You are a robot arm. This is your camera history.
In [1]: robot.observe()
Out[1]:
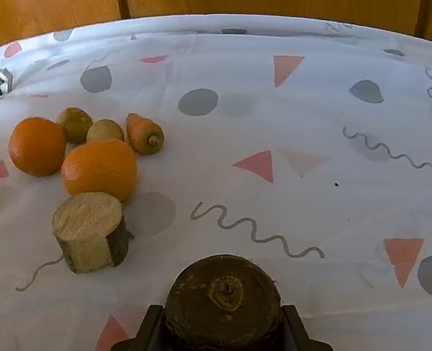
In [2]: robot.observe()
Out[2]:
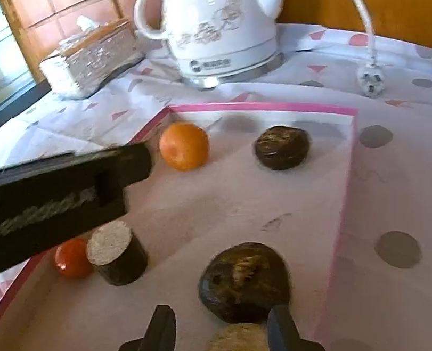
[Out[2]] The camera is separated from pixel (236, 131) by 12.1 in.
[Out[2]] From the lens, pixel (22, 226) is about 2.6 in away.
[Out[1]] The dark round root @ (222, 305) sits 4.0 in from the camera.
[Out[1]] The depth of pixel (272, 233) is 6.0 in.
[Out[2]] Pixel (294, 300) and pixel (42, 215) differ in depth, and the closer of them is pixel (42, 215).
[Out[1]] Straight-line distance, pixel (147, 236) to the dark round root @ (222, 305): 2.6 in.
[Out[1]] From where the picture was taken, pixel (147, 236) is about 6.1 in away.
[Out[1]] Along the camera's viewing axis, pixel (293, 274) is 5.2 in out.
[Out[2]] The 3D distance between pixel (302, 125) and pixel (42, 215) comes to 9.6 in.
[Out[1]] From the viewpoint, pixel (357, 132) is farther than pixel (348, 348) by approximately 4.3 in.
